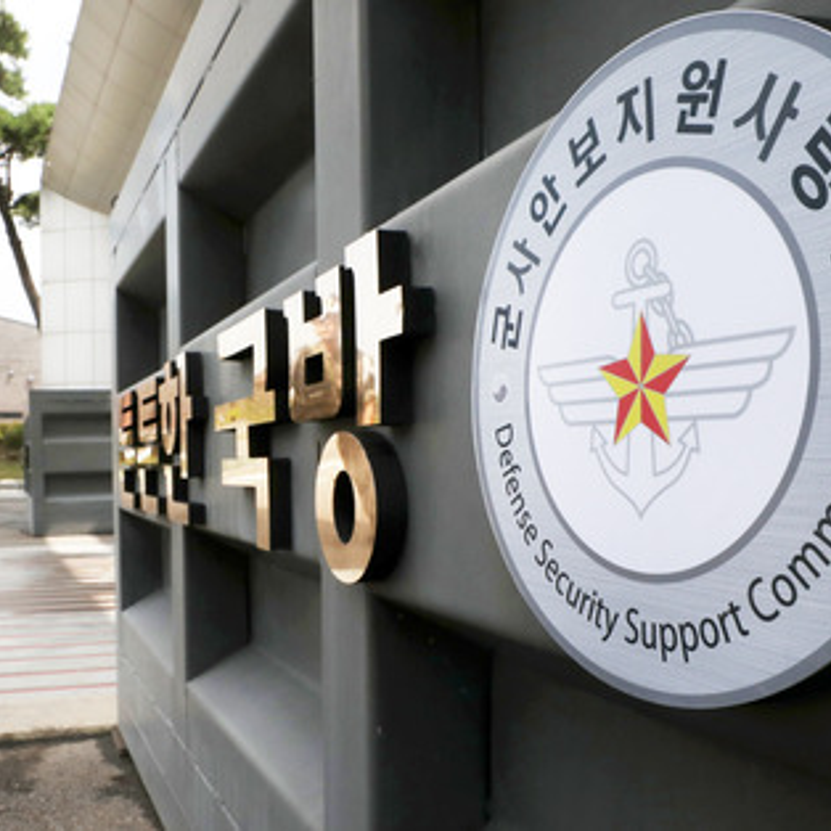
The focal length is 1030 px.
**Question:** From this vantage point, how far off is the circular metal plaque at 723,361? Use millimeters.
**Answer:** 1214 millimeters, roughly.

